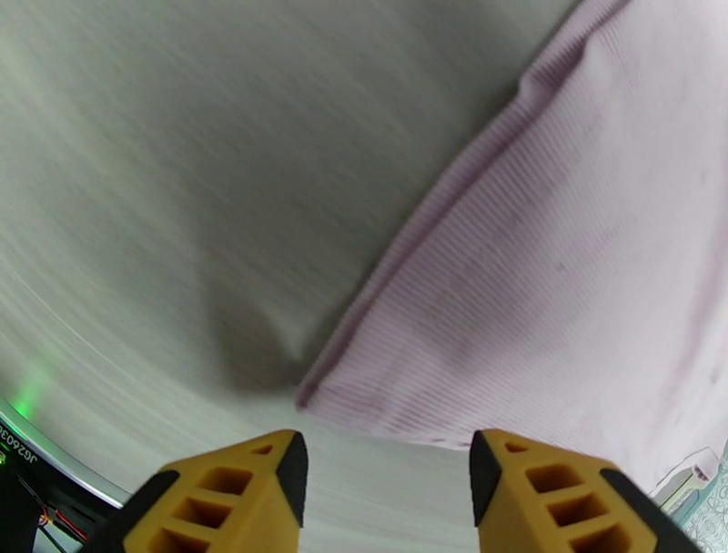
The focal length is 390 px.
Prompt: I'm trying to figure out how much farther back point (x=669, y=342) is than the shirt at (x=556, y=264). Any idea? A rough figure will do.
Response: Point (x=669, y=342) is 3 cm farther back.

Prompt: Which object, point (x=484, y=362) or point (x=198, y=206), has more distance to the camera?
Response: That would be point (x=484, y=362).

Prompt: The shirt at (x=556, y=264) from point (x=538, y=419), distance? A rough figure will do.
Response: ~7 cm

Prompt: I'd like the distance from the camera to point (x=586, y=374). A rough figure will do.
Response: Point (x=586, y=374) sits about 13 cm away.

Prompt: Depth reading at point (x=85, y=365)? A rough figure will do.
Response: About 9 cm from the camera.

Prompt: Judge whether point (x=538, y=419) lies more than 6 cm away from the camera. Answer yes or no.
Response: yes

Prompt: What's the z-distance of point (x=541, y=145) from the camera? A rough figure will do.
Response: Looks like 9 cm.

